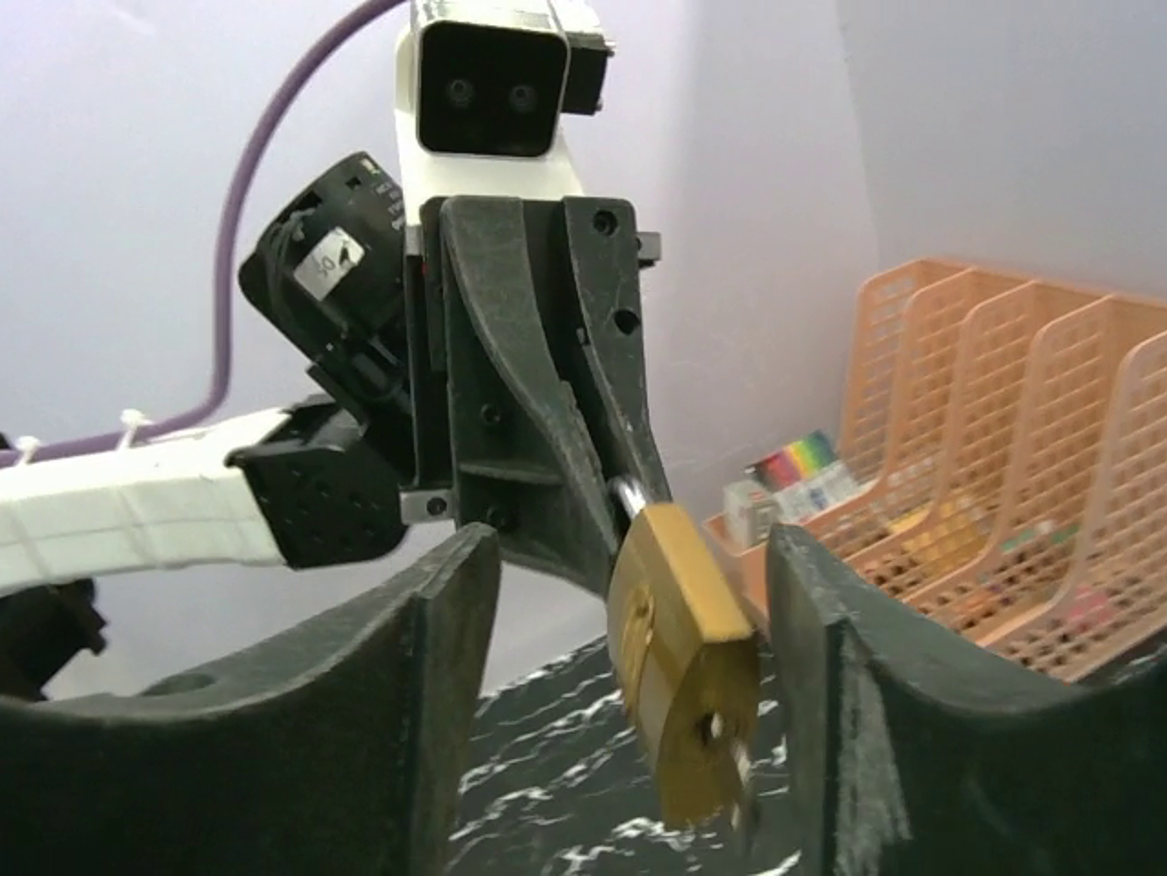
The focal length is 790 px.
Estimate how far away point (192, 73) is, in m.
0.609
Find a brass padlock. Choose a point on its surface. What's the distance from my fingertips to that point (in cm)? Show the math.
Where the fingertips would meet: at (628, 540), depth ≈ 14.9 cm
Brass padlock: at (682, 630), depth ≈ 13.5 cm
Forward = object depth − fingertip depth = 13.5 − 14.9 = -1.4 cm
Right of the fingertips ≈ 1.0 cm
Down from the fingertips ≈ 1.4 cm
Straight-line distance = √(forward² + right² + down²) = √((-1.4)² + 1.0² + 1.4²) = 2.2 cm
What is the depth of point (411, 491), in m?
0.240
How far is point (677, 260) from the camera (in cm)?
81.8
